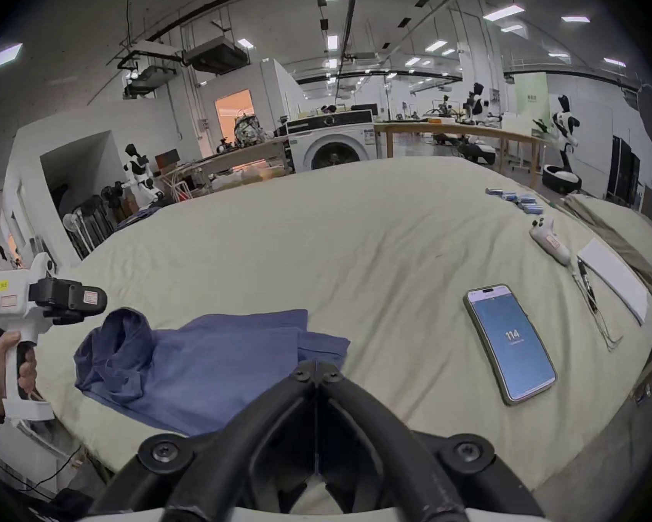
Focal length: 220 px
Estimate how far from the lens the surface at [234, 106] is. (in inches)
192.9 inches.

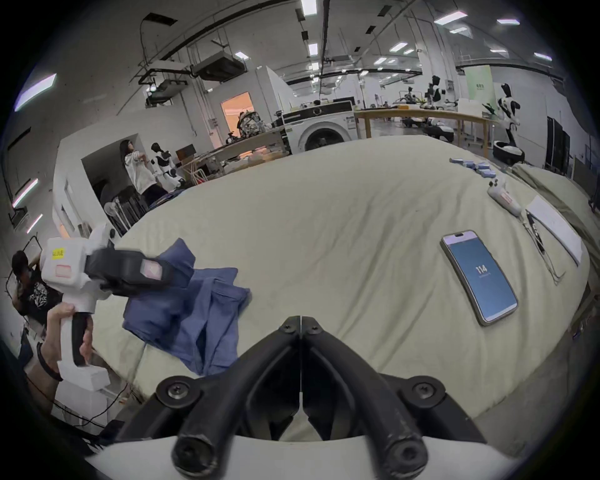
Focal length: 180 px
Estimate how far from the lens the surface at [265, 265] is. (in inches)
11.4 inches.

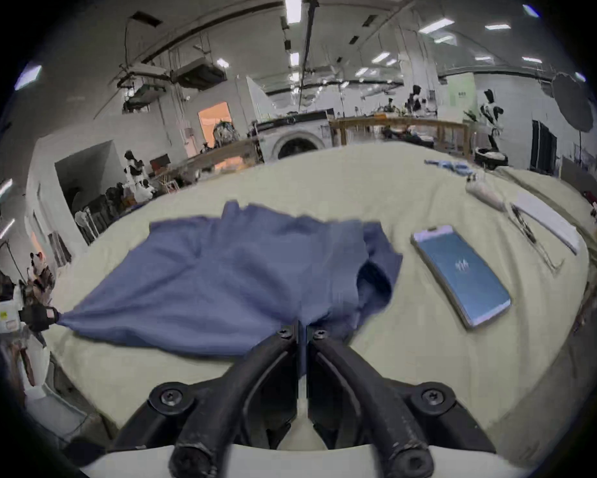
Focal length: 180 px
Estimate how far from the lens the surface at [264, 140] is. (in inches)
52.7 inches.

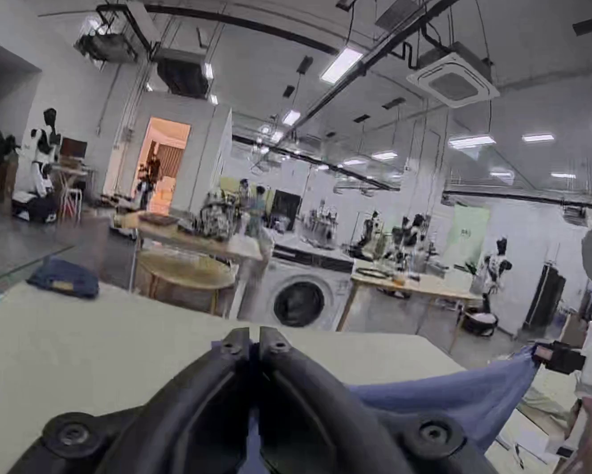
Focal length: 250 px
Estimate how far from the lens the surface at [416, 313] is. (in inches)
152.0 inches.

